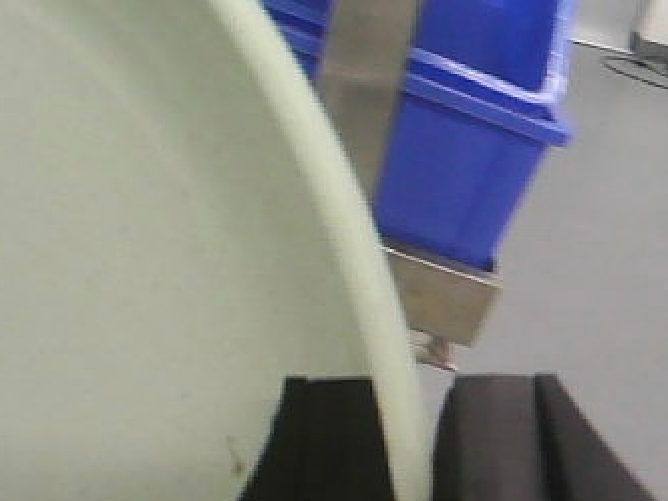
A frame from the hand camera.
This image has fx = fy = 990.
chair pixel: Chair not visible.
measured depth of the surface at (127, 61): 13 cm.
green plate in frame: Yes.
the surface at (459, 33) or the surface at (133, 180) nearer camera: The surface at (133, 180).
